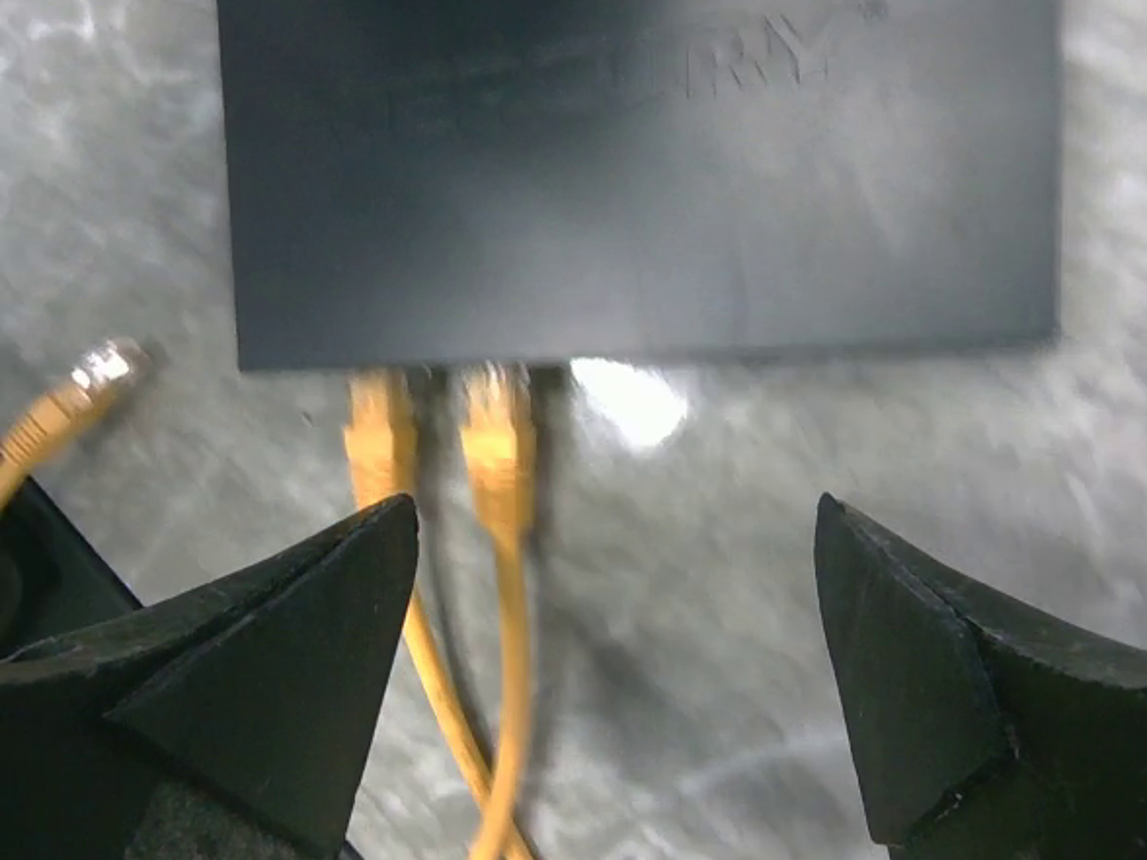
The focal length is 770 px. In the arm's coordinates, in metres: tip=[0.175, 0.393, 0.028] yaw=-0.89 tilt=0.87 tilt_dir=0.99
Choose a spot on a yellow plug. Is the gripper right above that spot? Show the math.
Yellow plug: at (110, 369)
Spot straight below the gripper: (640, 505)
Gap right in the picture ≈ -0.149 m
Gap up in the picture ≈ 0.029 m
Picture right, in the arm's axes = (cos(yaw), sin(yaw)) = (cos(-0.89), sin(-0.89)) = (0.629, -0.777)
Picture up, in the arm's axes = (-sin(yaw), cos(yaw)) = (0.777, 0.629)
Move = gap right · picture right + gap up · picture up = -0.149 · (0.629, -0.777) + 0.029 · (0.777, 0.629) = (-0.071, 0.134) m
Target = tip + move = (0.175, 0.393) + (-0.071, 0.134) = (0.104, 0.527) m
Distance to move = √((-0.071)² + 0.134²) = 0.152 m
Lined up (within 0.02 m)? 0.152 ≥ 0.02, so no
